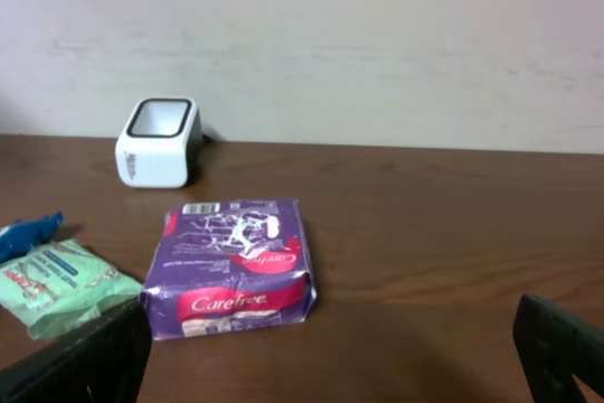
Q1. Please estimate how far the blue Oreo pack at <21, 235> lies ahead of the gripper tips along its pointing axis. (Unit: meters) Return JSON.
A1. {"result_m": 0.214}

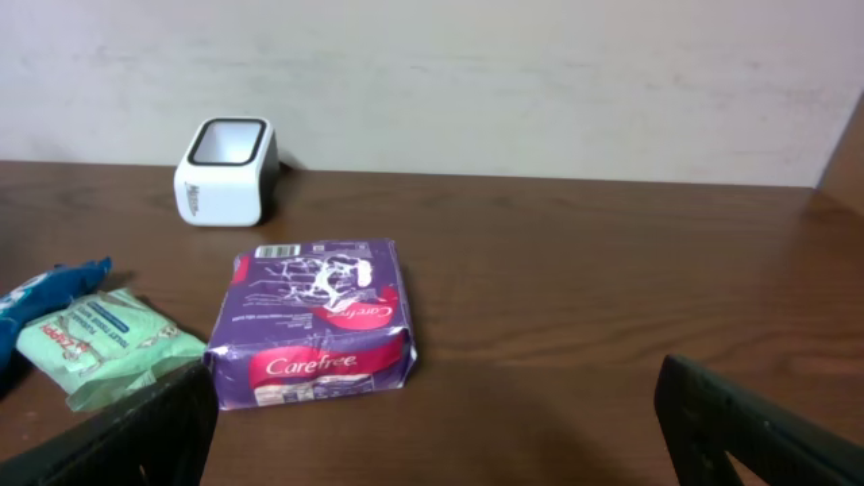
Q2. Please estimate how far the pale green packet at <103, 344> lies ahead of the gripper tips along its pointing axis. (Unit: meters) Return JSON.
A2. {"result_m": 0.157}

